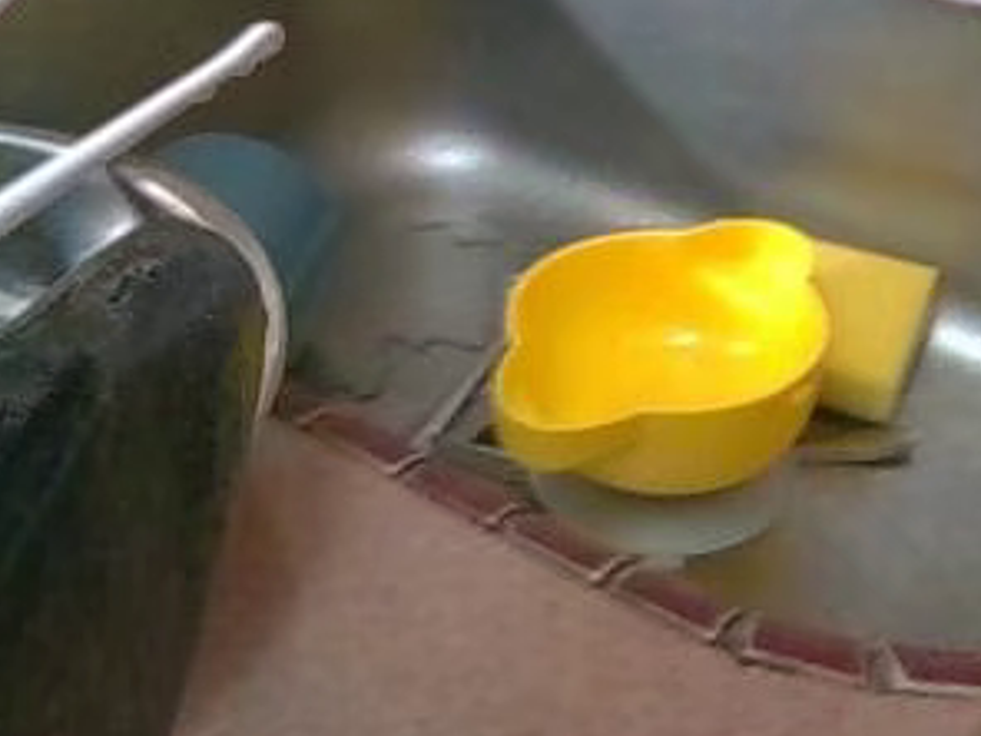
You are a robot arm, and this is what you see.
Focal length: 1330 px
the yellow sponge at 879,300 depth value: 51.1 centimetres
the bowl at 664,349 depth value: 47.1 centimetres
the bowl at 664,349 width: 10.2 centimetres
